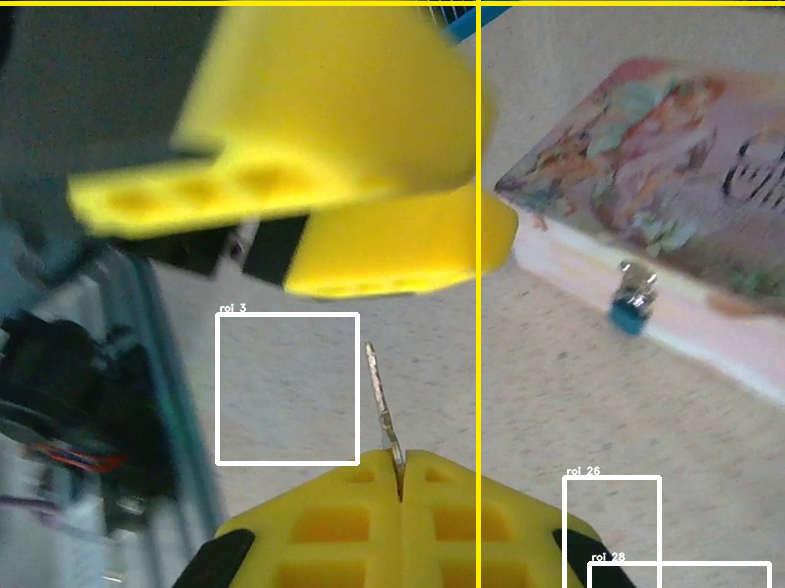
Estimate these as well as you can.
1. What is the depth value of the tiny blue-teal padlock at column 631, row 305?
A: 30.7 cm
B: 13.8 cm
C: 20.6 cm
A: 30.7 cm
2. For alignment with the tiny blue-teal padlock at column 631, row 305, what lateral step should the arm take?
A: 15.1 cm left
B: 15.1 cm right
B: 15.1 cm right
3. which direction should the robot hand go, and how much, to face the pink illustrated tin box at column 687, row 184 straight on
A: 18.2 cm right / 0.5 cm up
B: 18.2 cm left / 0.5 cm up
A: 18.2 cm right / 0.5 cm up
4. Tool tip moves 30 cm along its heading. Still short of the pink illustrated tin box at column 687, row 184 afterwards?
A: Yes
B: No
B: No
